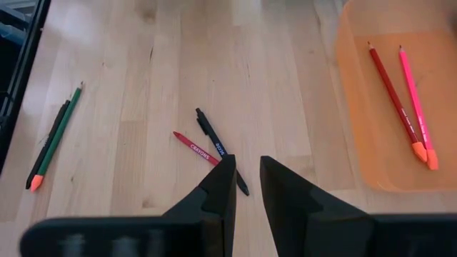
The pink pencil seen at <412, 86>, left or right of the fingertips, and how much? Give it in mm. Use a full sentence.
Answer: To line the gripper up with the pink pencil seen at <412, 86>, it needs to move 249mm right.
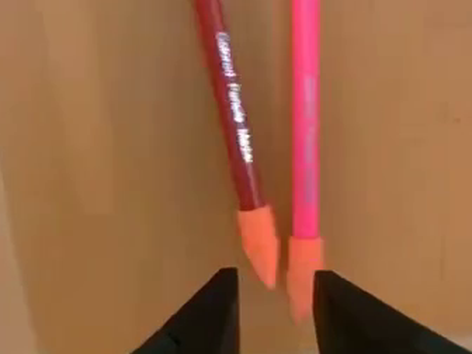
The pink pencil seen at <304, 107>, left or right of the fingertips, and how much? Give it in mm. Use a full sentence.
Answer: To line the gripper up with the pink pencil seen at <304, 107>, it needs to move 11mm right.
